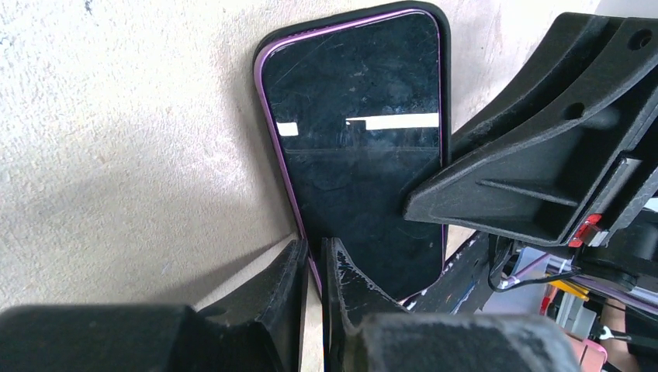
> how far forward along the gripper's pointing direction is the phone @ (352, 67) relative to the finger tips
3cm
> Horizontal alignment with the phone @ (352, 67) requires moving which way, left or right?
right
